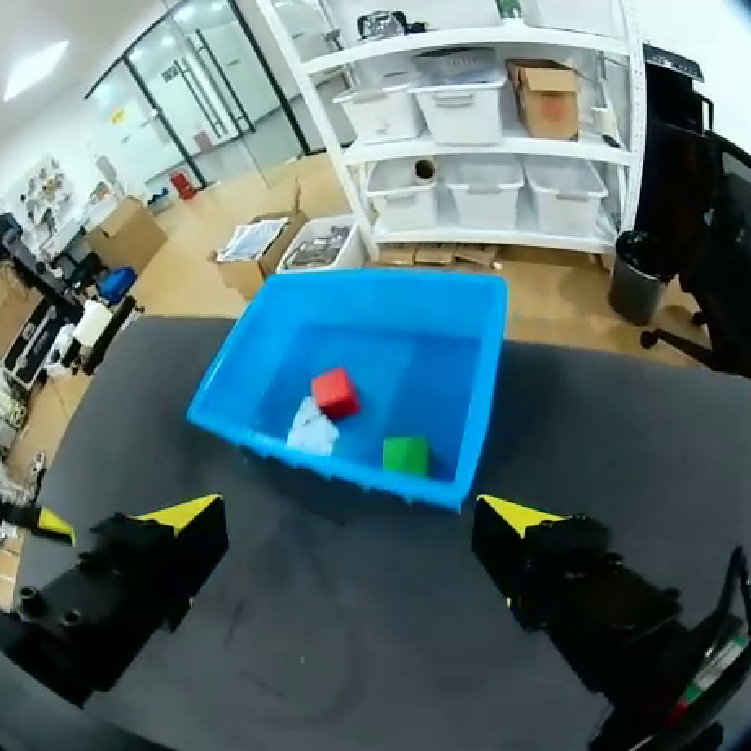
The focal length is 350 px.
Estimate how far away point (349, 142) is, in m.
2.682
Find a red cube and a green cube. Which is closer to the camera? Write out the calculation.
Red cube: at (338, 393), depth ≈ 27.2 cm
Green cube: at (403, 455), depth ≈ 24.5 cm
Depths: 24.5 < 27.2
Answer: green cube
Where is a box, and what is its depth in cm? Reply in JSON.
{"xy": [351, 295], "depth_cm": 31.1}
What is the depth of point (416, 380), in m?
0.293
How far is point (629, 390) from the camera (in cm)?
22.3
